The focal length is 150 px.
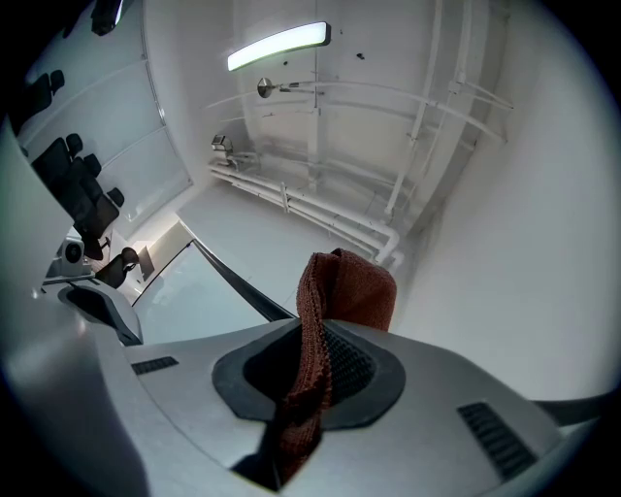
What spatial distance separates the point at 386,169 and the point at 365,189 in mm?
445

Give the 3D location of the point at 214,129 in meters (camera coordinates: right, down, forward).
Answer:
(-1.878, -2.299, 2.072)

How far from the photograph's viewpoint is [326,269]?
119 mm

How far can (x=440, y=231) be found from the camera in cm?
122.4

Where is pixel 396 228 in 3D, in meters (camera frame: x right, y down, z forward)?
(1.157, -0.264, 1.835)

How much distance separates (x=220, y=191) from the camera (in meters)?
2.468

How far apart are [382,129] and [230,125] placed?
2.799 metres

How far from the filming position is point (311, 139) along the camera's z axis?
1741 mm

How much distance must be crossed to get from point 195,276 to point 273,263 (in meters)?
1.184

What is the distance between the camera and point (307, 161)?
225.0cm

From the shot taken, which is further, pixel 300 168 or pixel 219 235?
pixel 300 168

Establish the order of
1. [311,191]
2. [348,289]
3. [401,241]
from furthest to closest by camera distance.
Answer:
[311,191] > [401,241] > [348,289]

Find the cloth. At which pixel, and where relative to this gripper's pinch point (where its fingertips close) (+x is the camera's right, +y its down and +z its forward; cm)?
[339,291], offset (3.0, -1.7, 1.1)

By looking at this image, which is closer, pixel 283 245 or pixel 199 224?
pixel 283 245

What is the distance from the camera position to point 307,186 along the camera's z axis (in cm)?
230.6

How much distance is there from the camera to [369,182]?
1902 millimetres

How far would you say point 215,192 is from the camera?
2463 millimetres

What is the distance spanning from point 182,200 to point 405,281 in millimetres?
3923
